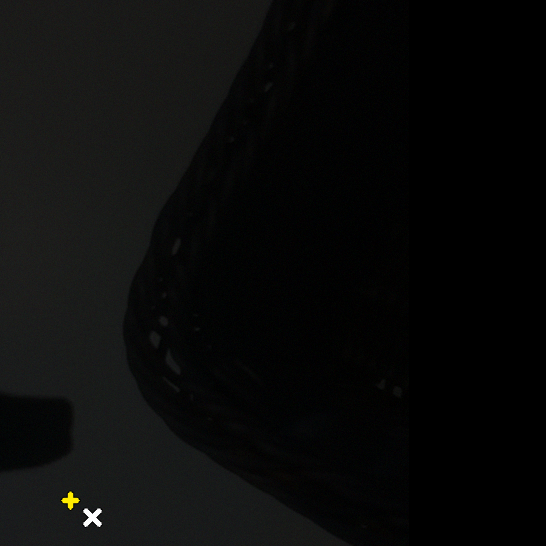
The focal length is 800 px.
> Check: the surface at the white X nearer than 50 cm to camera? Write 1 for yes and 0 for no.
1
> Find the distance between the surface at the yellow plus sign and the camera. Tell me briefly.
30.9 cm from the camera.
